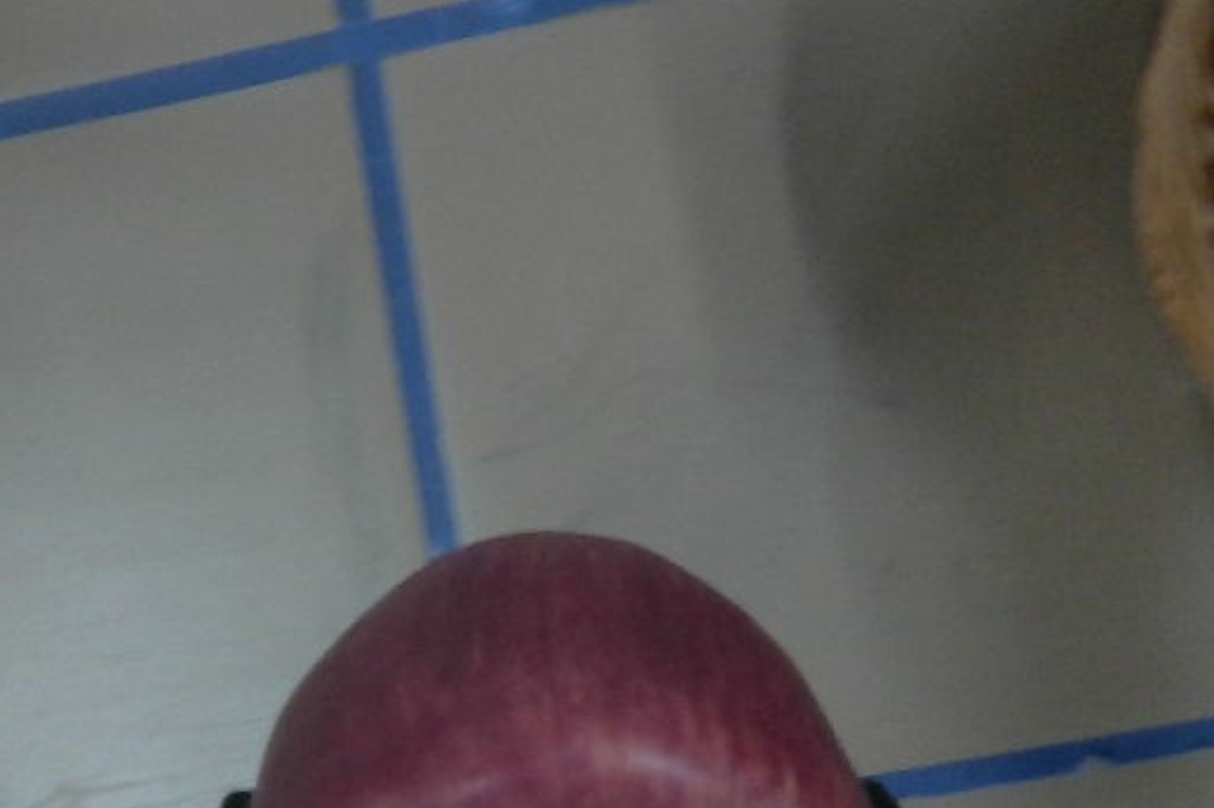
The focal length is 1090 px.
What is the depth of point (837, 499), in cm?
31.1
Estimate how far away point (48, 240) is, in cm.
30.7
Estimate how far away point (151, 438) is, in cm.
31.5
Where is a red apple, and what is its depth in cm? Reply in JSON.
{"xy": [560, 780], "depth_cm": 11.5}
